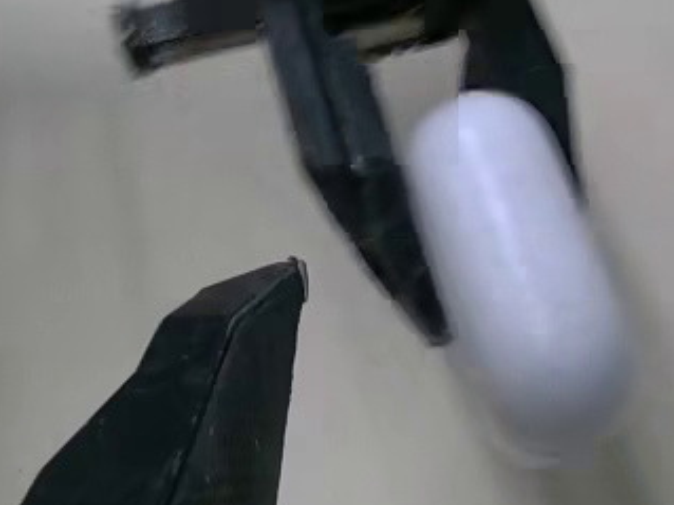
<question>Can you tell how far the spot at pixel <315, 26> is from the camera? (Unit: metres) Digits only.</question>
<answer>0.148</answer>
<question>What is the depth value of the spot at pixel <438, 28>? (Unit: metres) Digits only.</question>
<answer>0.178</answer>
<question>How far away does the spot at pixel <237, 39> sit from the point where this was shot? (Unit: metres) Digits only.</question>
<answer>0.174</answer>
